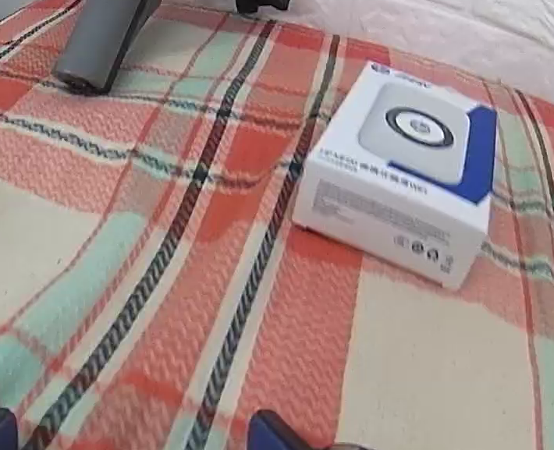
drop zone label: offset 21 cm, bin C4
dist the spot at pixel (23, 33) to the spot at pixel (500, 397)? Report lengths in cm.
35.1 cm

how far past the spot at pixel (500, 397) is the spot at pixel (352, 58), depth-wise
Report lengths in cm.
20.0 cm

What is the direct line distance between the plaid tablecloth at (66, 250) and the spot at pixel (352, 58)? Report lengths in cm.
25.8 cm

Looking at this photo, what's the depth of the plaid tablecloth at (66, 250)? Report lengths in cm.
21.0 cm

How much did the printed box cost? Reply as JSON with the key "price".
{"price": "can't tell from the photo"}

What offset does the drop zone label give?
The label gives an offset of 21 cm.

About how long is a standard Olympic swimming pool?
A standard Olympic swimming pool is 50 metres long.

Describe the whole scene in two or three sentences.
A fabric with a plaid pattern in red, cream, pale green and black covers most of the view, and a white box with blue printing rests on it towards the right. Part of a grey object is visible at the top left, and a pale surface shows along the top. Dark gripper tips poke in at the bottom edge.

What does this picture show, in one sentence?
A white and blue product box sits on a plaid cloth, with part of a grey object near the top left.

